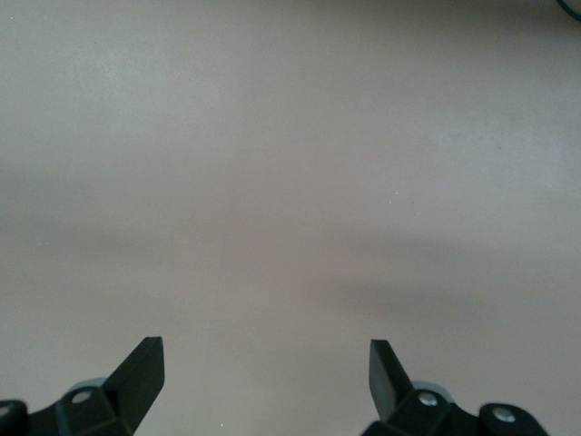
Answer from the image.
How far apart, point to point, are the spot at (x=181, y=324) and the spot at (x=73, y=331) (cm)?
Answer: 17.6 centimeters
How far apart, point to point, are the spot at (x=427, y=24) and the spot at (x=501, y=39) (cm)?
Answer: 10.8 centimeters
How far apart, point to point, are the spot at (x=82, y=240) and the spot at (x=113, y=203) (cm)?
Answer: 7.9 centimeters
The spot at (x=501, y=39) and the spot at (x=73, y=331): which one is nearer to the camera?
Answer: The spot at (x=501, y=39)
